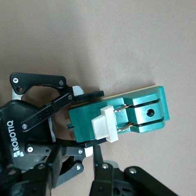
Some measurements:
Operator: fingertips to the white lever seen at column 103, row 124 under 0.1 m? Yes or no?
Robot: Yes
